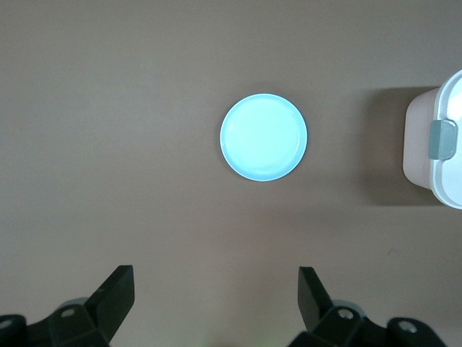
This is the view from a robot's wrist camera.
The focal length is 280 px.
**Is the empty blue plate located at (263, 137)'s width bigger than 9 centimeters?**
yes

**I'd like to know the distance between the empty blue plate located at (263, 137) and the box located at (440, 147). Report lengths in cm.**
In the real scene, the empty blue plate located at (263, 137) and the box located at (440, 147) are separated by 31.9 centimeters, point to point.

